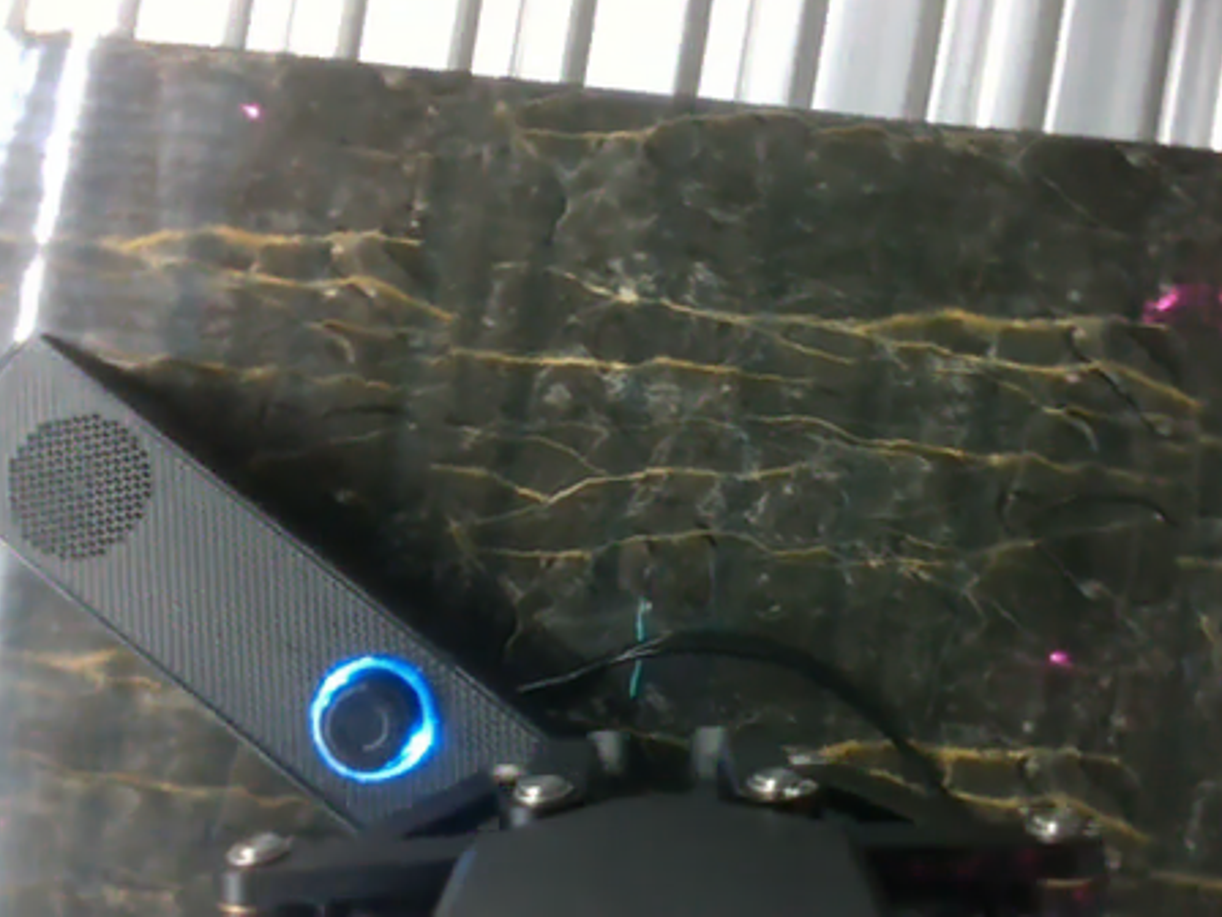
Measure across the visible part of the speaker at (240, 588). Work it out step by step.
True size ≈ 5.4 cm
Endpoints: (170, 676), (286, 532)
Apparent size = sqrt((286 - 170)^2 + (676 - 532)^2) = 185 px
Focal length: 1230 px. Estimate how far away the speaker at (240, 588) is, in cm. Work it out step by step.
Depth = focal length * true size / apparent size = 1230 * 5.4 / 185 = 35.9 cm
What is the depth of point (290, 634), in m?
0.371
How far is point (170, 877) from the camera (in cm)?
42.7
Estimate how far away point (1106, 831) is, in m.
0.420
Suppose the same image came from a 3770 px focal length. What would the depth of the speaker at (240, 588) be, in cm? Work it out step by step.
Depth = focal length * true size / apparent size = 3770 * 5.4 / 185 = 110.0 cm
